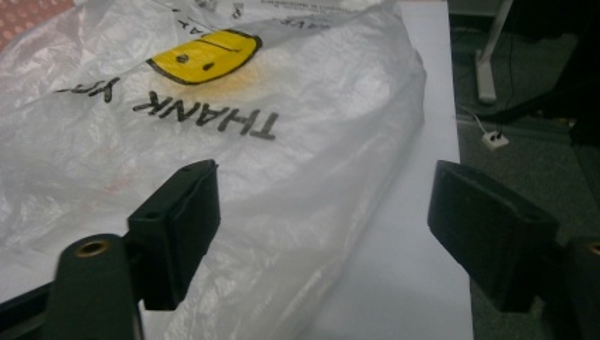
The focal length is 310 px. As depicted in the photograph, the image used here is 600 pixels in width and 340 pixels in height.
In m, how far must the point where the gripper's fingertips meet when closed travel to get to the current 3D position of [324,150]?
0.096

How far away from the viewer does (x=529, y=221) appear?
0.211ft

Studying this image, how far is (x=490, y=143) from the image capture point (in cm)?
118.1

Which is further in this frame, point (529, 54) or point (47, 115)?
point (529, 54)

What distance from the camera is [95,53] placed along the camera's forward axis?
1.127ft

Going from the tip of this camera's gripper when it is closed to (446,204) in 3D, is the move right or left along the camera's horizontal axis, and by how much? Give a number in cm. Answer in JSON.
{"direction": "right", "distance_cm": 3.5}

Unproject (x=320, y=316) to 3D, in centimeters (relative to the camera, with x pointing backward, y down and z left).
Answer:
(-13.7, 6.5, -0.9)

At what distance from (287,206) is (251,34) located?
196 millimetres

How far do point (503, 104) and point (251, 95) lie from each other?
1456mm

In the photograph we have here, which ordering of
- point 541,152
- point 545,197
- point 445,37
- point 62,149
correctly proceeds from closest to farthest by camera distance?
1. point 62,149
2. point 445,37
3. point 545,197
4. point 541,152

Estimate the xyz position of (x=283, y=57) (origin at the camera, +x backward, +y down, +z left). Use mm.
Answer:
(-282, -103, 14)

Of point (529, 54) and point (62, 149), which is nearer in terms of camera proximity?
point (62, 149)

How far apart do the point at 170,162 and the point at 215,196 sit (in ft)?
0.444

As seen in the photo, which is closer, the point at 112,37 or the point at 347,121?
the point at 347,121

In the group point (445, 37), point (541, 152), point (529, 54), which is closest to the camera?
point (445, 37)

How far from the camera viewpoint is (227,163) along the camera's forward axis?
210 millimetres

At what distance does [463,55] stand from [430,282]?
5.985 ft

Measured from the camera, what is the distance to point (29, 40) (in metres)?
0.322

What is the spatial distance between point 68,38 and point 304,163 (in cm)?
31.4

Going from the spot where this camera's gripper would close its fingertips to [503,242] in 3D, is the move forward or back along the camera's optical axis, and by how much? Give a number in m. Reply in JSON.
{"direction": "back", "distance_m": 0.042}

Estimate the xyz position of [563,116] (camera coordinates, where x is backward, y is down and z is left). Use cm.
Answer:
(-115.8, -20.1, -100.4)

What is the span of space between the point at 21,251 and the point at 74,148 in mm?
91

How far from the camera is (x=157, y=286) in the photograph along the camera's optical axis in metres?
0.070

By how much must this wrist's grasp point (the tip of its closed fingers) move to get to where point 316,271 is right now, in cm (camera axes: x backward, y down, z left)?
(-3.8, 4.3, 0.1)

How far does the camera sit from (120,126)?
249 mm

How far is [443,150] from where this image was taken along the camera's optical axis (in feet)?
0.676

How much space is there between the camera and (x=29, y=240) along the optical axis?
0.595ft
